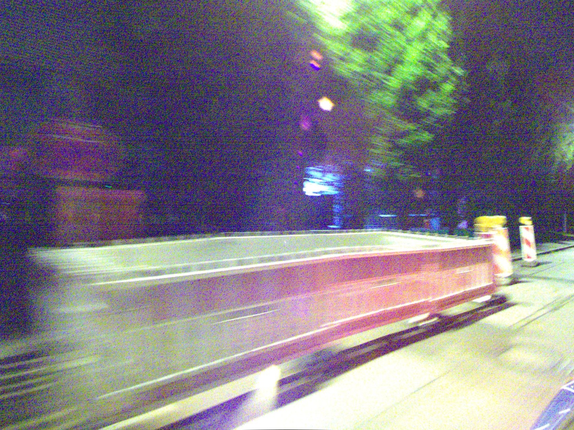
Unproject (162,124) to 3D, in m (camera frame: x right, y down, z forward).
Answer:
(-2.92, -2.05, 8.31)

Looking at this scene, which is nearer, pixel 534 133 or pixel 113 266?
pixel 113 266

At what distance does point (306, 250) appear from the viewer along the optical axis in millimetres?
6538

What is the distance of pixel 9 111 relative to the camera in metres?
17.4

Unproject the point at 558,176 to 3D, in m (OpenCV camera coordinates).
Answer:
(16.46, -2.23, 21.60)

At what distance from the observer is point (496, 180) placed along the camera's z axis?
1590cm

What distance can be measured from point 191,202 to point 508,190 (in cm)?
1547

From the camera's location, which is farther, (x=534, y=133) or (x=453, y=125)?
(x=534, y=133)

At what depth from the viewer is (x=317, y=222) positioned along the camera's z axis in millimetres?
26165

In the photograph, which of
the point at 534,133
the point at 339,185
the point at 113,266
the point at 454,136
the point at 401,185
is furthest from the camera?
the point at 534,133

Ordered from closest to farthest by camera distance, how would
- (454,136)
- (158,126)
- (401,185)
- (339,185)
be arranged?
(158,126) → (401,185) → (339,185) → (454,136)

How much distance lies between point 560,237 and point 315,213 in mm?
15597

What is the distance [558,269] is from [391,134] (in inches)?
238

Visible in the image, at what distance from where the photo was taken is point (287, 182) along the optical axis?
367 inches

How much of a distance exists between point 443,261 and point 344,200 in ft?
21.1

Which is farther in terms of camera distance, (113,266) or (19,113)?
(19,113)

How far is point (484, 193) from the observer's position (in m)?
16.8

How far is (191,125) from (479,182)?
1394 cm

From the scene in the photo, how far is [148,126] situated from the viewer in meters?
8.45

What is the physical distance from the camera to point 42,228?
1805 cm

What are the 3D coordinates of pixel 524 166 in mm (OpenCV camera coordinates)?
(10843, -2148, 16253)

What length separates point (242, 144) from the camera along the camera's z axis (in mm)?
7307

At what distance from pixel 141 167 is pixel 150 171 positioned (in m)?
0.26
